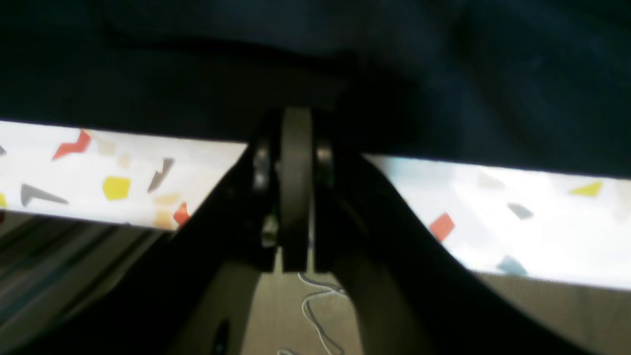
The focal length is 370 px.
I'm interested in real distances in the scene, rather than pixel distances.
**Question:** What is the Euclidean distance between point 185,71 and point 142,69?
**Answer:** ~1.6cm

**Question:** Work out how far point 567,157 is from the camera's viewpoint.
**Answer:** ~12.2cm

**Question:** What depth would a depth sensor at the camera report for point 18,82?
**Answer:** ~13.8cm

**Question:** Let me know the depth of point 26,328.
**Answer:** ~20.6cm

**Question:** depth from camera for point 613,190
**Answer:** ~12.4cm

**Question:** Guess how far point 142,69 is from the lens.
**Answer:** ~12.7cm

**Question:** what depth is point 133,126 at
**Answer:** ~13.7cm

